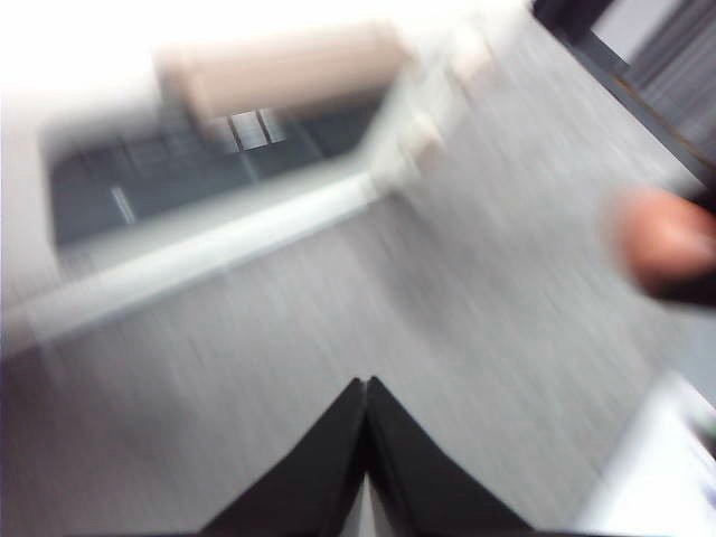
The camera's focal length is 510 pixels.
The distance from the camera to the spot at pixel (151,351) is 33cm.
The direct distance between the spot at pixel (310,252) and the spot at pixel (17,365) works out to 21cm.
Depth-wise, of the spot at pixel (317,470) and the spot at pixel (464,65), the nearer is the spot at pixel (317,470).
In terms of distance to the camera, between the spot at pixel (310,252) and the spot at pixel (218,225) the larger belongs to the spot at pixel (310,252).
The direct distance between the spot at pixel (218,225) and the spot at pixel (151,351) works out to 9cm.
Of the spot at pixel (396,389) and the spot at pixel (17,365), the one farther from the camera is the spot at pixel (396,389).
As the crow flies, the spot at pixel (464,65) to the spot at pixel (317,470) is 34cm.
